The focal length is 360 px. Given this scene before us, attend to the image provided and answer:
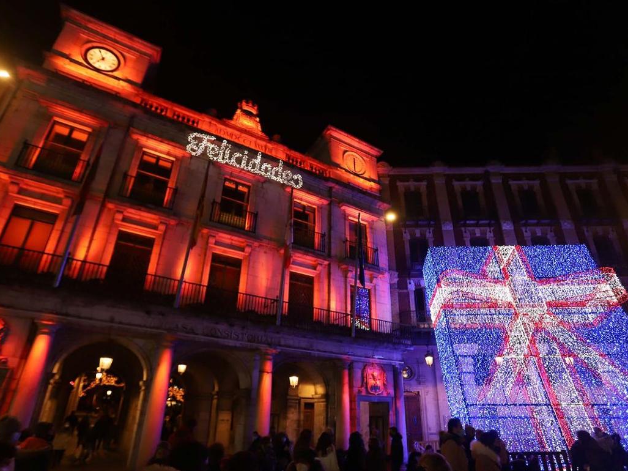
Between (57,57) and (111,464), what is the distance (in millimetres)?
16609

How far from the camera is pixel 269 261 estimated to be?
16922mm

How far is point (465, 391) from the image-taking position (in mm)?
15392

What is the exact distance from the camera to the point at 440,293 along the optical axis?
1639cm

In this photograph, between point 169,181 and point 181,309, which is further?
point 169,181

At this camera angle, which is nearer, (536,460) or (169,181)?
(536,460)

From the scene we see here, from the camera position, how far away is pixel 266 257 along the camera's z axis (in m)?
16.9

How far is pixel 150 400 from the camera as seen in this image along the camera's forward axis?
12.1m

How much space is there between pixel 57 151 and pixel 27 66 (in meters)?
3.56

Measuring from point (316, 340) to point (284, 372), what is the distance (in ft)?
9.56

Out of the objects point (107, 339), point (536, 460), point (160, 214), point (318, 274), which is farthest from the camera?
point (318, 274)

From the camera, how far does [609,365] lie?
14.3m

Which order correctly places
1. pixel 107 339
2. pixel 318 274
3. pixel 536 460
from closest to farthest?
pixel 536 460 → pixel 107 339 → pixel 318 274

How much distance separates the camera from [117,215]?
14462 mm

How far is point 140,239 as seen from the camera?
14.9 meters

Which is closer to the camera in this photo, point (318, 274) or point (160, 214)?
point (160, 214)

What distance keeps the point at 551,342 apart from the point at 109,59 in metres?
23.5

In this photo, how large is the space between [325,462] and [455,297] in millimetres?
11709

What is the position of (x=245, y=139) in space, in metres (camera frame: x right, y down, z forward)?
(-3.68, -5.12, 18.99)

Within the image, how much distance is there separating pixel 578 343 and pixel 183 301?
16.1 meters

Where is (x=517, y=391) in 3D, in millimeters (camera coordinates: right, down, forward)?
(8513, 6518, 15056)

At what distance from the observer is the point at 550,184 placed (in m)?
24.6

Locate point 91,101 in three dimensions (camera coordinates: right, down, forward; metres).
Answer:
(-9.76, -5.85, 15.44)
